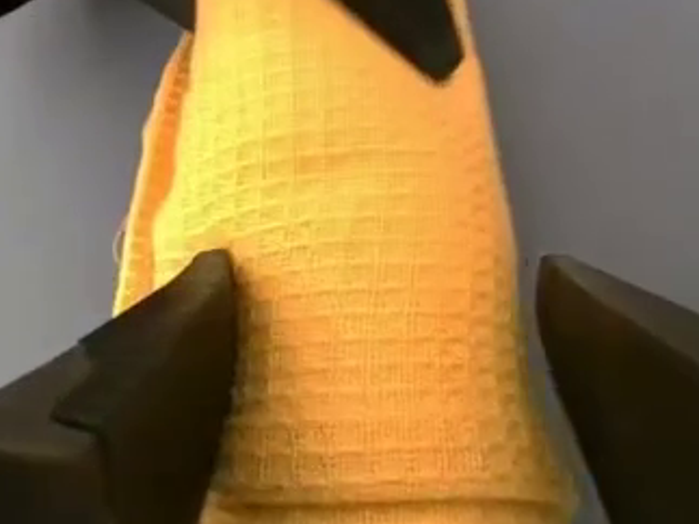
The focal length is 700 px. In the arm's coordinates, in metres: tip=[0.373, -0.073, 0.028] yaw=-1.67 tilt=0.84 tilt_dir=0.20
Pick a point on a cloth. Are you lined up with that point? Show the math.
Cloth: pixel (317, 169)
Spot straight below the gripper: (391, 302)
Gap right in the image ≈ -0.008 m
Gap up in the image ≈ 0.017 m
Image right, in the arm's axes = (cos(yaw), sin(yaw)) = (cos(-1.67), sin(-1.67)) = (-0.099, -0.995)
Image up, in the arm's axes = (-sin(yaw), cos(yaw)) = (0.995, -0.099)
Move = gap right × image right + gap up × image up = -0.008 × (-0.099, -0.995) + 0.017 × (0.995, -0.099) = (0.018, 0.006) m
Goal = tip + move = (0.373, -0.073) + (0.018, 0.006) = (0.391, -0.067) m
Distance to move = √(0.018² + 0.006²) = 0.019 m
Lined up (within 0.02 m)? 0.019 < 0.02, so yes
